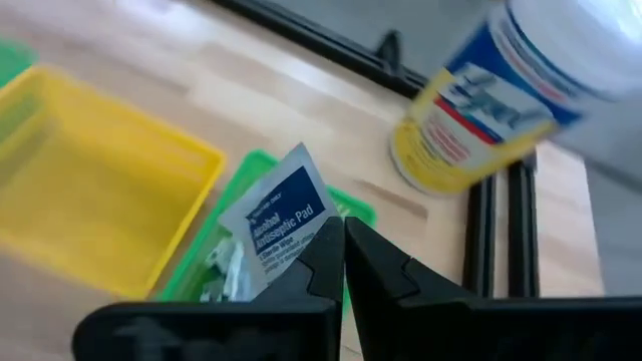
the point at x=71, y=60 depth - 304 millimetres
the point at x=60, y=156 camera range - 260 millimetres
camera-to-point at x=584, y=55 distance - 200 millimetres
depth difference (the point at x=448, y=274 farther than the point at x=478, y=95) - 76 millimetres
